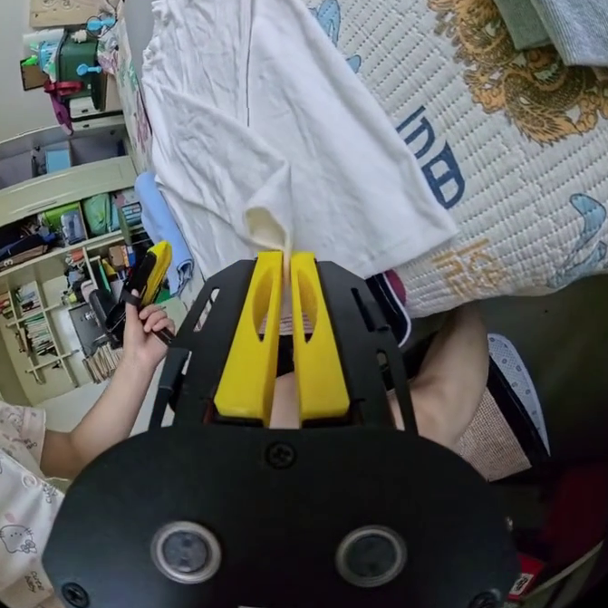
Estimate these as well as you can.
Seen from the camera, the spot at (90, 358) lies at a depth of 1.667 m.
The estimated distance from the spot at (475, 193) to the spot at (94, 102) is 2.264 m.
The spot at (475, 193) is at a depth of 0.141 m.
Of the spot at (105, 79) and the spot at (300, 41), the shallower in depth is the spot at (300, 41).
